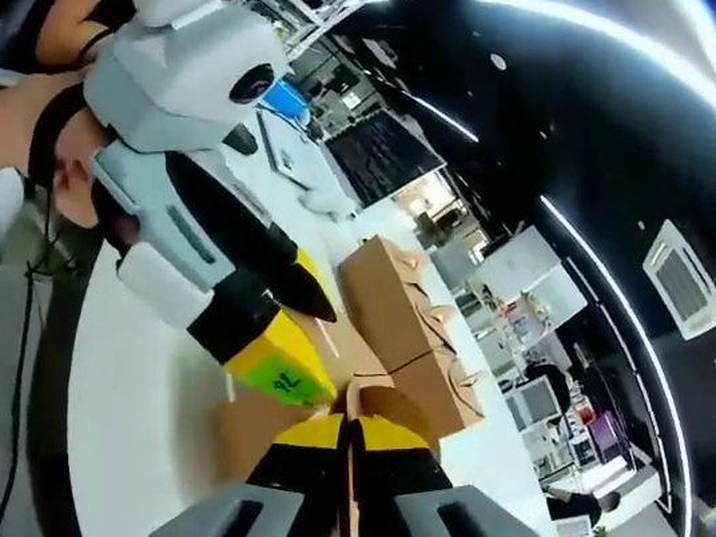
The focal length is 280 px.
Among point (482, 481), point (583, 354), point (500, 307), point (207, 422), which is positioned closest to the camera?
point (207, 422)

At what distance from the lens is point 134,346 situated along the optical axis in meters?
0.13

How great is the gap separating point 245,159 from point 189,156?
34.5 centimetres

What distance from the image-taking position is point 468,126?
431.1cm

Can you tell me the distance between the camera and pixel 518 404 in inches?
83.16

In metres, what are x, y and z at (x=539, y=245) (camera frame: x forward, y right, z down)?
(4.561, 3.444, -0.490)

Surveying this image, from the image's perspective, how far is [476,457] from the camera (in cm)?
39.9

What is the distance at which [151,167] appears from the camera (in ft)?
0.26

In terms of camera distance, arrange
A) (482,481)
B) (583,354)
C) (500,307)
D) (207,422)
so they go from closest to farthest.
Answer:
(207,422) < (482,481) < (500,307) < (583,354)

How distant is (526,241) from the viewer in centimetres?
473.9

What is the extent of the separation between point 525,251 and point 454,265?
8.343 feet

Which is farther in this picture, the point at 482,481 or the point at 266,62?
the point at 482,481

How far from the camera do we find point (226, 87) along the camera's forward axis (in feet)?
0.28

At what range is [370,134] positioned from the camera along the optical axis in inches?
30.03

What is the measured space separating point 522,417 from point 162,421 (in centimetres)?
287.1

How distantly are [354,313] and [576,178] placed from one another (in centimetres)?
365.7

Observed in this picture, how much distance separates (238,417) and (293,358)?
81 millimetres

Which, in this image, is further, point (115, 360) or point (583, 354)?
point (583, 354)

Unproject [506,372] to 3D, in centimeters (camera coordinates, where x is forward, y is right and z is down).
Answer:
(284.2, 177.9, 120.0)

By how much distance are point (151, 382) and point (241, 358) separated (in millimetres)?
96

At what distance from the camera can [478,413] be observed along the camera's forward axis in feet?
0.93

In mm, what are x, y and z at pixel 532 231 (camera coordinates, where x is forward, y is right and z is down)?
(4760, 3430, -766)

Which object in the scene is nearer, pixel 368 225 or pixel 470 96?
pixel 368 225
